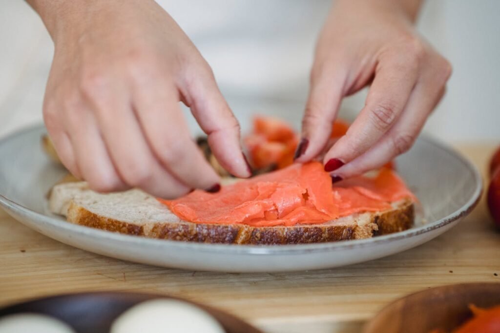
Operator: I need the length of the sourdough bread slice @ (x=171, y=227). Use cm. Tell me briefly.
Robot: The actual length of the sourdough bread slice @ (x=171, y=227) is close to 16.4 cm.
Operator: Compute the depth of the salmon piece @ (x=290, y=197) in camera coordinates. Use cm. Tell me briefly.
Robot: The estimated depth of the salmon piece @ (x=290, y=197) from the camera is 33.2 cm.
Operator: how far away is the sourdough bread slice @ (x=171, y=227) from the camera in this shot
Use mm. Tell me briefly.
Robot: Along the camera's viewing axis, the sourdough bread slice @ (x=171, y=227) is 319 mm out.
